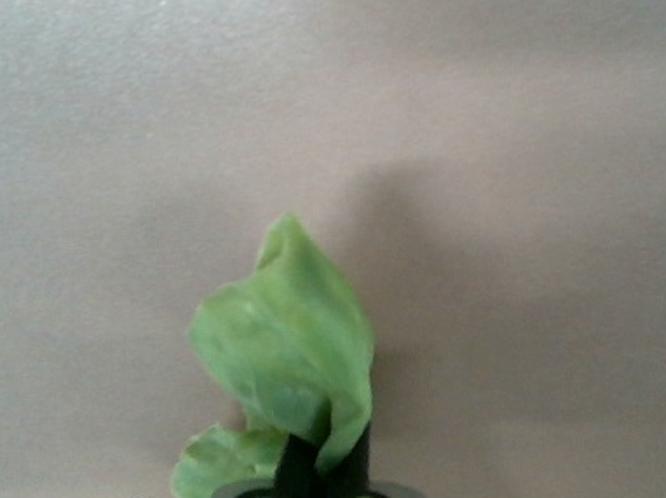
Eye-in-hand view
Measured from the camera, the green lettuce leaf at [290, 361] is 128 millimeters away.
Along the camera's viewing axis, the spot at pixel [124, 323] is 184 millimeters out.
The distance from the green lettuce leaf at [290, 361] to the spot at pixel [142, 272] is 66 millimeters.
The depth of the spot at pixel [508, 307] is 167 millimeters.
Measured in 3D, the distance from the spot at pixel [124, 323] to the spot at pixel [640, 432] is 140 millimeters.
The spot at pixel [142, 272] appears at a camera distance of 178 millimeters.
